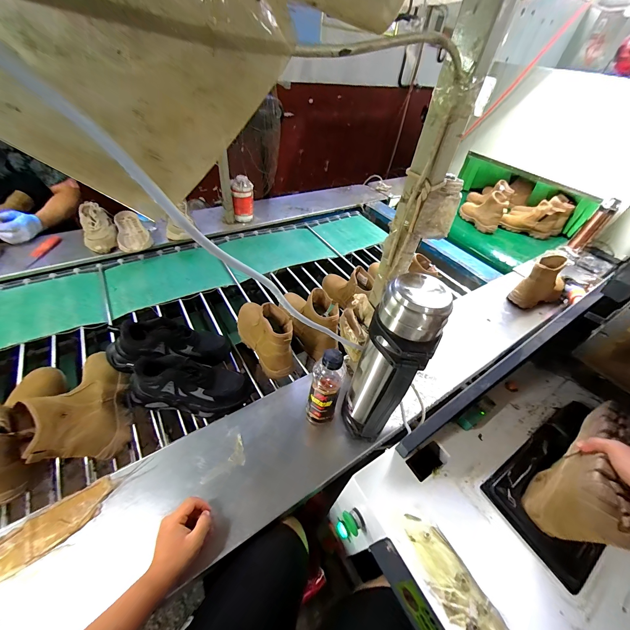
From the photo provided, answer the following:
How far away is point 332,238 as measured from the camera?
1327mm

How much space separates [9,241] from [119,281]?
0.323 m

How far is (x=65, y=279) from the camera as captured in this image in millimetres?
861

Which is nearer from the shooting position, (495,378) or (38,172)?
(495,378)

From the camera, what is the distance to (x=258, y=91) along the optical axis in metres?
0.203

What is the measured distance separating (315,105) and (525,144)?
1.665 meters

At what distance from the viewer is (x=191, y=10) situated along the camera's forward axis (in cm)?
15.8

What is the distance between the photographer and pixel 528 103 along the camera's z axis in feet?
4.702

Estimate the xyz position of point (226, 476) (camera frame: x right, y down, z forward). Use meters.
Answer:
(-0.177, 0.324, 0.547)

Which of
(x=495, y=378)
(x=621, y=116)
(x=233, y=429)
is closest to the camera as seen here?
(x=495, y=378)

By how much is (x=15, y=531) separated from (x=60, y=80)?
0.684m

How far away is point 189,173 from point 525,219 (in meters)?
1.749

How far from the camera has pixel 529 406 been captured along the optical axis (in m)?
0.568

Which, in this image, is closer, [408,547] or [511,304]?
[408,547]

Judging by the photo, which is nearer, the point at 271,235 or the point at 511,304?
the point at 511,304

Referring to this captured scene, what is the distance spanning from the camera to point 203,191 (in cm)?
204.5

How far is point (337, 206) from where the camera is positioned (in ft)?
4.896

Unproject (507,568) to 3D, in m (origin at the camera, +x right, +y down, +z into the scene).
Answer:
(0.278, 0.365, 0.393)

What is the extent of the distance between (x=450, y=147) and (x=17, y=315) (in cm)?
112.5

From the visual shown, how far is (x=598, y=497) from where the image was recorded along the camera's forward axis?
0.347m

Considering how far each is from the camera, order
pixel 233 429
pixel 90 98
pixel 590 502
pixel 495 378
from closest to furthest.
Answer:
pixel 90 98, pixel 590 502, pixel 495 378, pixel 233 429

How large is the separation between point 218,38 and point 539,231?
71.34 inches

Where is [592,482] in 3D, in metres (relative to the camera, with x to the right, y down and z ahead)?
(0.362, 0.218, 0.356)
